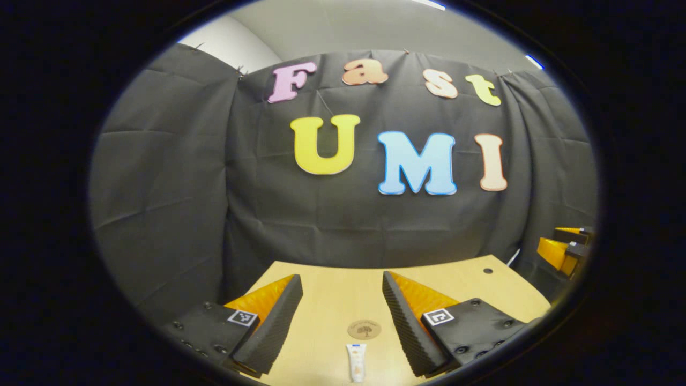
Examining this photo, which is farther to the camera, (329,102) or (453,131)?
(329,102)

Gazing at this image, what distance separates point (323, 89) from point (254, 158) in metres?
0.663

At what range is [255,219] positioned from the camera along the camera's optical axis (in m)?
0.912

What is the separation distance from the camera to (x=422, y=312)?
0.073 meters

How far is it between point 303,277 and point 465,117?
1.292 m

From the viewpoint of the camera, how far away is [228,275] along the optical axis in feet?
2.712

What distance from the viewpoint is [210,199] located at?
78.0 centimetres

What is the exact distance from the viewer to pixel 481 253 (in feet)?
2.388

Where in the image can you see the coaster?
(364,329)

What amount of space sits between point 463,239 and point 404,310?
933mm

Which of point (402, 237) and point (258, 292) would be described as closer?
point (258, 292)

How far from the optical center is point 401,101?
31.34 inches

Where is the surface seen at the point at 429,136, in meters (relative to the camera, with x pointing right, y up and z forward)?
(0.453, 0.352, 0.776)

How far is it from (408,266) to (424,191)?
46.6 centimetres

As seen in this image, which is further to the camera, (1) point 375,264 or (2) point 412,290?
(1) point 375,264

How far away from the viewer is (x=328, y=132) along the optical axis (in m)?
0.895

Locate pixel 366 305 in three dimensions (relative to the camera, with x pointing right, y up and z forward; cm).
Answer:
(8.2, -45.1, 49.8)

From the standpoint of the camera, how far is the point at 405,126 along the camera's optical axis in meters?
0.801
